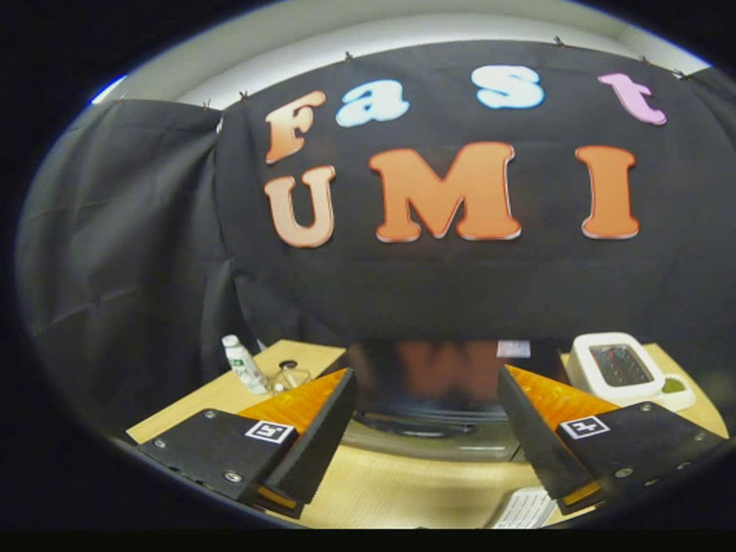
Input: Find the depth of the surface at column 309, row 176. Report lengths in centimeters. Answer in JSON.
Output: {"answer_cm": 88.0}
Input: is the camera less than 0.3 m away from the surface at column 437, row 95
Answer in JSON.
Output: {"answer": false}
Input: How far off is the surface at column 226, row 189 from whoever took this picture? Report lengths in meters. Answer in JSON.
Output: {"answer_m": 1.074}
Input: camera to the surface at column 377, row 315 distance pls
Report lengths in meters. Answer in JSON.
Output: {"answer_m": 0.899}
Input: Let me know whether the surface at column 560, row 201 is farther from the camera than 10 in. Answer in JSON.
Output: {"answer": true}
